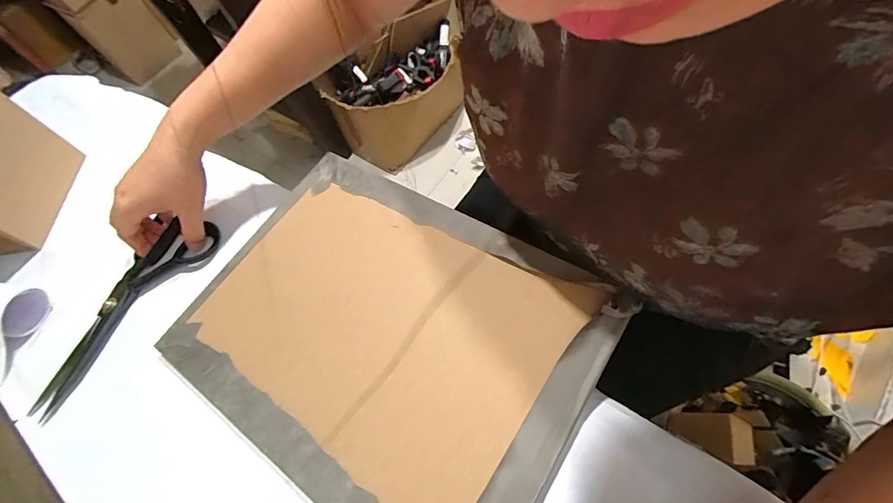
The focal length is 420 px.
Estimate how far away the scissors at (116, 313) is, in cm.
44.3
